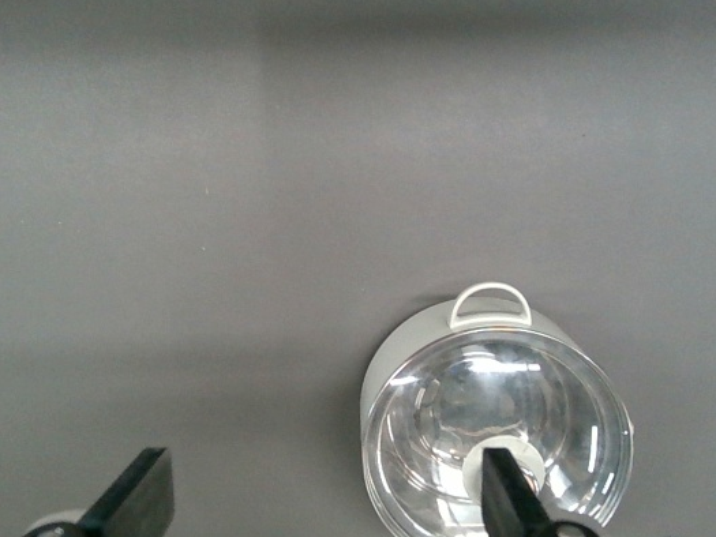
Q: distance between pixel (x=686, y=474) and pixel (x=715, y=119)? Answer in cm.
Around 39.8 cm

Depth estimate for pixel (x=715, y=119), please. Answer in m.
Around 0.550 m

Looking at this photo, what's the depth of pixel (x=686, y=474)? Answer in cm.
Around 60.4 cm

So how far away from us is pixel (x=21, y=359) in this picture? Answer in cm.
Around 60.0 cm

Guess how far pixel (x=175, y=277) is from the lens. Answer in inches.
Around 23.0 in

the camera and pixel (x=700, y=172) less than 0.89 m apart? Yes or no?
Yes

